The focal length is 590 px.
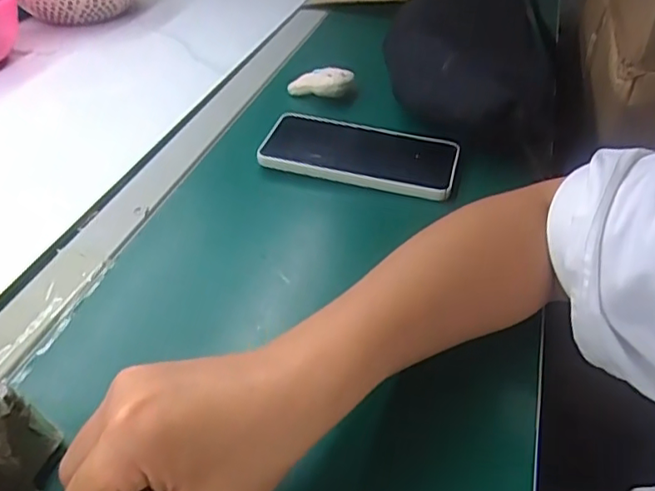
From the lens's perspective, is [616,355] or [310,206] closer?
[616,355]

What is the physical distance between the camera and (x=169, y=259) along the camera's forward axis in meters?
0.428

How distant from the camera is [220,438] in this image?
0.730 ft

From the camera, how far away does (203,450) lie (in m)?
0.220

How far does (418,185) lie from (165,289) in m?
0.213

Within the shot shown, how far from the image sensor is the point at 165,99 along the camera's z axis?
759mm

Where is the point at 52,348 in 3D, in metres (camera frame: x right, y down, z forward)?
(-0.172, 0.064, 0.371)

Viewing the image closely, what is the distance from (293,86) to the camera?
61.2 cm

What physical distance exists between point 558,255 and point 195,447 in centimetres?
21.7

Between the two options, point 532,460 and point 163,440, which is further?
point 532,460

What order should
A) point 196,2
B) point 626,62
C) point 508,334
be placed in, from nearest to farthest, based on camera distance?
point 508,334 < point 626,62 < point 196,2

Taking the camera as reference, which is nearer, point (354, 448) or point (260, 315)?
point (354, 448)

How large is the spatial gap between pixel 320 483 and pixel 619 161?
0.753 feet

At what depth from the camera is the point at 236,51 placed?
41.69 inches

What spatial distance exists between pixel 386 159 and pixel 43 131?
0.493 meters

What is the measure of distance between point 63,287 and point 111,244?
51 mm

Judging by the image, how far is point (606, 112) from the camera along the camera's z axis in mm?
586

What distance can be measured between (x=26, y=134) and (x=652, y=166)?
719mm

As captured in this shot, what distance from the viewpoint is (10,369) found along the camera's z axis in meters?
0.356

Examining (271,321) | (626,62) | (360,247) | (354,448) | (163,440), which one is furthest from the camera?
(626,62)

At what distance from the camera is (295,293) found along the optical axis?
0.411 m

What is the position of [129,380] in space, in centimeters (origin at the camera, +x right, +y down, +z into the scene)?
(-7.7, 5.3, 23.2)

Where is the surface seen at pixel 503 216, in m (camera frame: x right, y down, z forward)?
(0.100, -0.016, 0.333)
